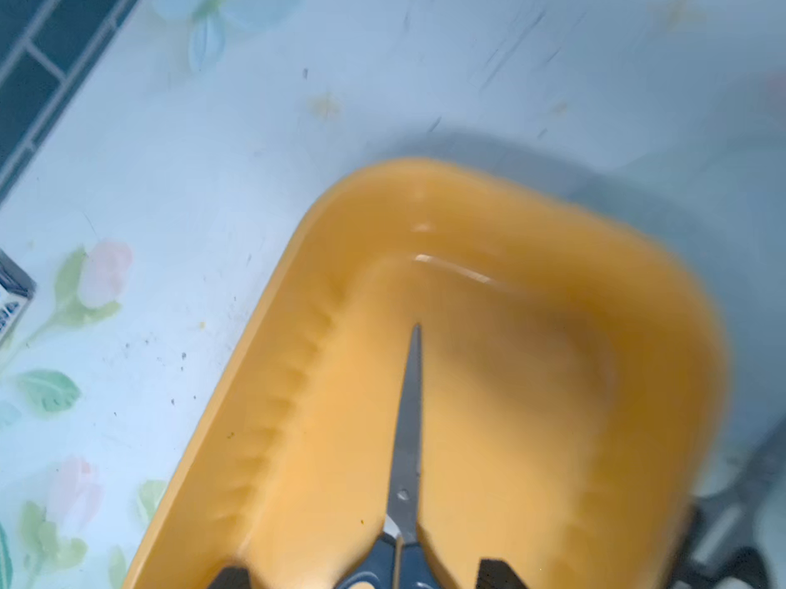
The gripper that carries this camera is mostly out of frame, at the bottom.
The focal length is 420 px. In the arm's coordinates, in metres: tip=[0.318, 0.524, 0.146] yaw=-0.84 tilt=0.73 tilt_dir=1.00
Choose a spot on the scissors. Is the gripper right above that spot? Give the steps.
Scissors: pixel (736, 559)
Where the gripper would land: (405, 507)
Offset right in the picture ≈ 0.138 m
Offset up in the picture ≈ -0.015 m
Picture right, in the arm's axes = (cos(yaw), sin(yaw)) = (cos(-0.84), sin(-0.84)) = (0.667, -0.745)
Picture up, in the arm's axes = (-sin(yaw), cos(yaw)) = (0.745, 0.667)
Move = offset right × picture right + offset up × picture up = 0.138 × (0.667, -0.745) + (-0.015) × (0.745, 0.667) = (0.081, -0.113) m
Target = tip + move = (0.318, 0.524) + (0.081, -0.113) = (0.399, 0.411) m
Distance to move = √(0.081² + (-0.113)²) = 0.139 m
Lined up (within 0.02 m)? 0.139 ≥ 0.02, so no
